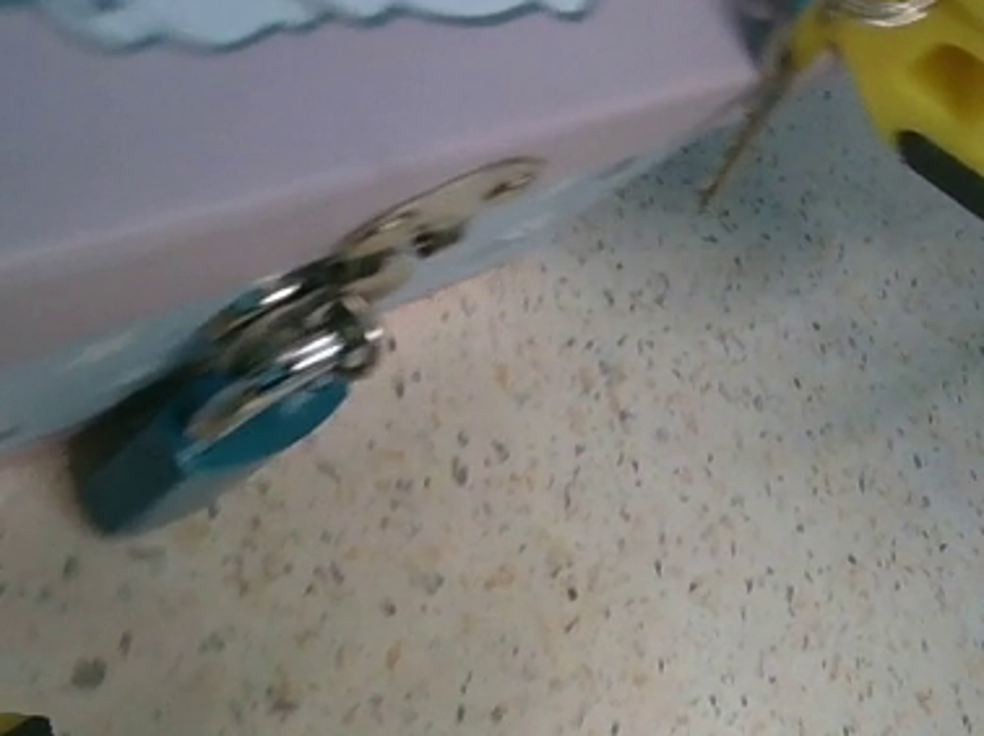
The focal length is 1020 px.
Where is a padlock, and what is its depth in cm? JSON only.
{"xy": [154, 461], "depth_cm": 10.6}
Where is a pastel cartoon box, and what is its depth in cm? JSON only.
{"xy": [399, 19], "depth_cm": 7.5}
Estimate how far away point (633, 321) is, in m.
0.198
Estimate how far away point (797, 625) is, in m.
0.199
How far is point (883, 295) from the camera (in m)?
0.269
